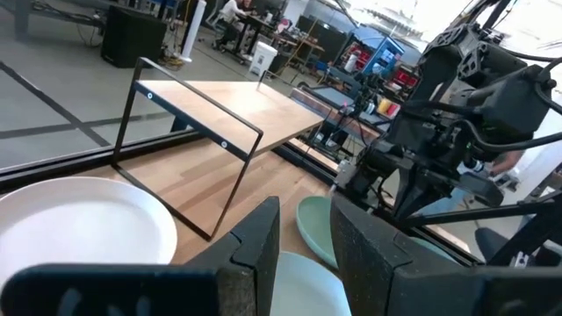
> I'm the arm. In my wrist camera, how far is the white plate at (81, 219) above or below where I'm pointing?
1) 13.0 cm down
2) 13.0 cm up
1)
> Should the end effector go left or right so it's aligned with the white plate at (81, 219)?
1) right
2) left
2)
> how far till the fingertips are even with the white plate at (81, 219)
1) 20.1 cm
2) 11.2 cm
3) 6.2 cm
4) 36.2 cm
1)
